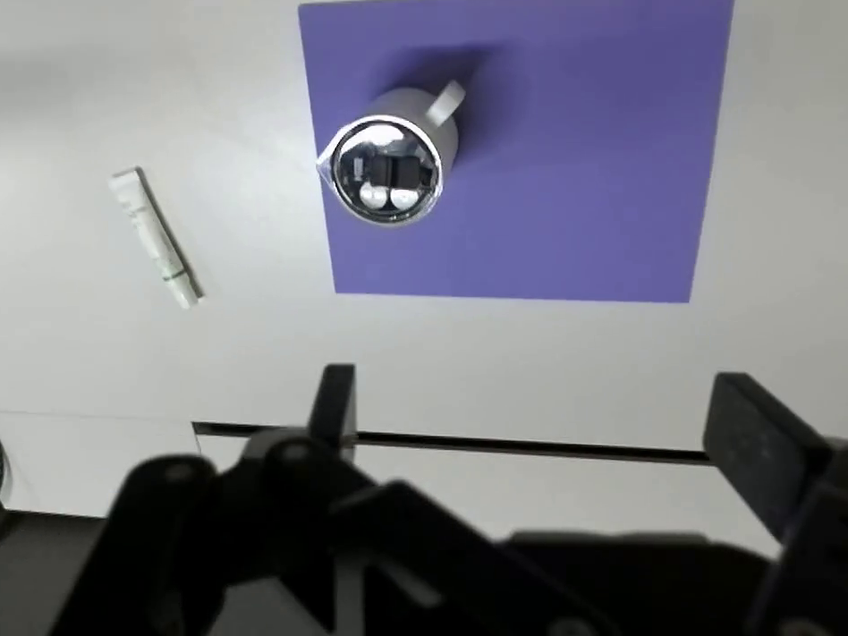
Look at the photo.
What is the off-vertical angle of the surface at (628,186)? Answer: 88°.
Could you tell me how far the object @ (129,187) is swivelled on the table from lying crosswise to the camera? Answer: 68°.
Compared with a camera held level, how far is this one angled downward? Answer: 59°.
